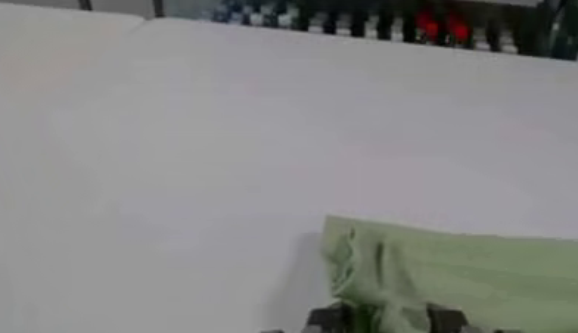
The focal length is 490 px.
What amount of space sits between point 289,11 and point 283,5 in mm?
75

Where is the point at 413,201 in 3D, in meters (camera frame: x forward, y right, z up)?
(0.325, 0.086, -0.024)

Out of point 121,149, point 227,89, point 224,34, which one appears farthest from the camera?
point 224,34

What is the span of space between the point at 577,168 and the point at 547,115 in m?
0.08

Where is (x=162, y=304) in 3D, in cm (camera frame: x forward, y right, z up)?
(25.6, -6.4, -7.1)

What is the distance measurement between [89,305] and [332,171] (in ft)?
0.58

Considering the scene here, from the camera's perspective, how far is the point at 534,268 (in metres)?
0.26

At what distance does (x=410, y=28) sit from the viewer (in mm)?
1334

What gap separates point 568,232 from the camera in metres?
0.30

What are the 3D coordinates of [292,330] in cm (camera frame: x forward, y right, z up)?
(23.9, 0.2, -8.2)

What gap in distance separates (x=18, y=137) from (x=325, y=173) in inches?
9.03

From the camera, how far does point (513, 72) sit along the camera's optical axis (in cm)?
50.0

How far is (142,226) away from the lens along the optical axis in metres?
0.31

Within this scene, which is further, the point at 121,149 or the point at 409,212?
the point at 121,149

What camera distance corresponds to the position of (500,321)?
0.23 m

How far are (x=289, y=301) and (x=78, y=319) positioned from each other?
104mm

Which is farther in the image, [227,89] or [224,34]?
[224,34]

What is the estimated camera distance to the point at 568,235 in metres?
0.29

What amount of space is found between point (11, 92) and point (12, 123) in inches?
2.29

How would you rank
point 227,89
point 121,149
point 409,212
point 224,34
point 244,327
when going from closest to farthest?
1. point 244,327
2. point 409,212
3. point 121,149
4. point 227,89
5. point 224,34

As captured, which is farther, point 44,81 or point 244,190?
point 44,81

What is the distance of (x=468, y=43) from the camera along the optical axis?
1.29 m

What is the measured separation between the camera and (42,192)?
1.098ft
